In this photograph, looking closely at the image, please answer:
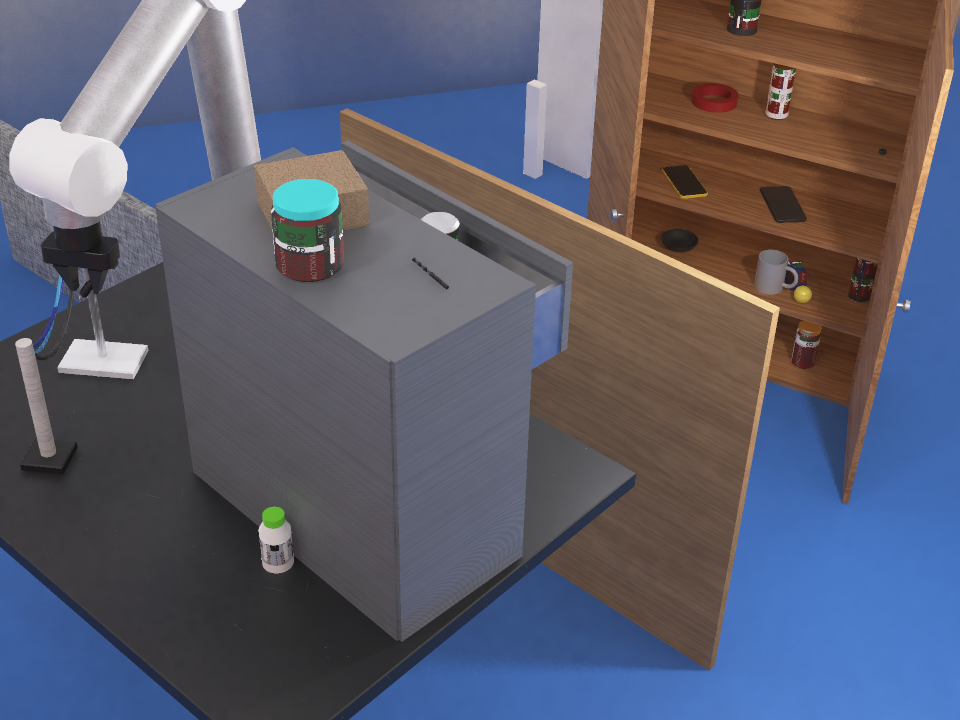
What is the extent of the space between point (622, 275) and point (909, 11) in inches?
44.14

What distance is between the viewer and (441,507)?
1.747m

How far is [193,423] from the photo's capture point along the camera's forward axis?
2.009 metres

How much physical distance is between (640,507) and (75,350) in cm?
109.1

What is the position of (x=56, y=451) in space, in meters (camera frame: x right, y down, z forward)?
(-0.643, 0.139, 2.094)

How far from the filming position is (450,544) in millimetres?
1803

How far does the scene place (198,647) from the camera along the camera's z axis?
1811 mm

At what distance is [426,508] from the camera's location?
172.4cm

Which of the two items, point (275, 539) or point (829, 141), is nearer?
point (275, 539)

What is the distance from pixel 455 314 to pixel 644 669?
1352 millimetres

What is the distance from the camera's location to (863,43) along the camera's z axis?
121.35 inches

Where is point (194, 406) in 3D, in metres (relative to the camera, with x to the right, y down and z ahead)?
(-0.410, 0.067, 1.981)

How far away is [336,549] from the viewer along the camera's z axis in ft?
6.043

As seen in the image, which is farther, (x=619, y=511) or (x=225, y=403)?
(x=619, y=511)

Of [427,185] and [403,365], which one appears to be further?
[427,185]

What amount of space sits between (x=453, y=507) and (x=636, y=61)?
1436 mm

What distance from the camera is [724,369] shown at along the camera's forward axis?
2.346 meters

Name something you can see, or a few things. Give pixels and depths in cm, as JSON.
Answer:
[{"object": "bottle", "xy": [275, 541], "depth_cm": 188.3}]
